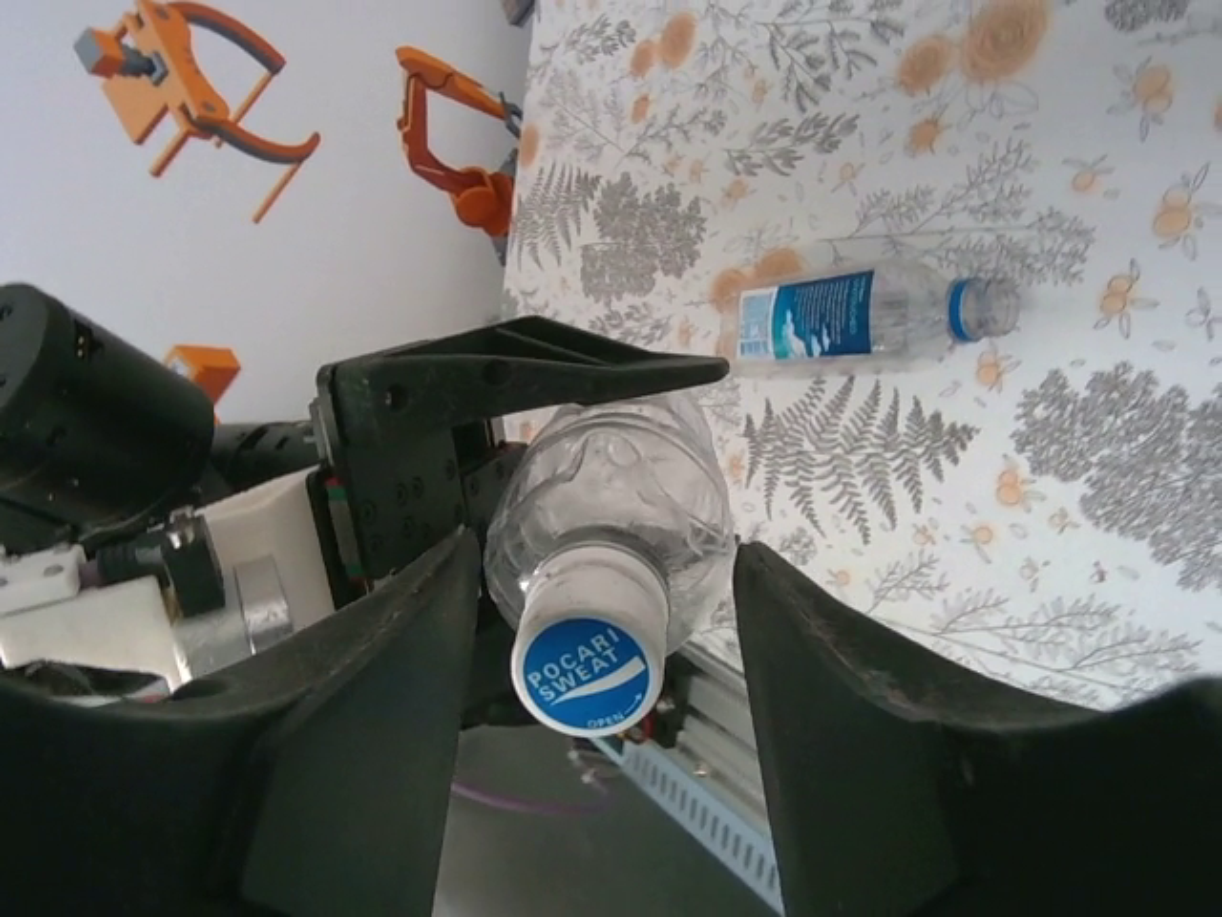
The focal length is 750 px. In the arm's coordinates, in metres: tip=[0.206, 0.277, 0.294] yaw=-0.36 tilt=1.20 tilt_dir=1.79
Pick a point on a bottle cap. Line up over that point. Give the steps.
Bottle cap: at (592, 665)
Going straight down, the gripper lands at: (618, 551)
Error right in the image ≈ 0.005 m (as if seen from straight overhead; perspective puts the point's pixel left of the landing spot)
Error up in the image ≈ -0.021 m
Image right, in the arm's axes = (cos(yaw), sin(yaw)) = (cos(-0.36), sin(-0.36)) = (0.936, -0.352)
Image up, in the arm's axes = (-sin(yaw), cos(yaw)) = (0.352, 0.936)
Move = error right × image right + error up × image up = 0.005 × (0.936, -0.352) + (-0.021) × (0.352, 0.936) = (-0.003, -0.021) m
New position = tip + move = (0.206, 0.277) + (-0.003, -0.021) = (0.203, 0.256) m
Length of the move = √((-0.003)² + (-0.021)²) = 0.021 m
Lined up before the move (within 0.02 m)? 0.021 ≥ 0.02, so no
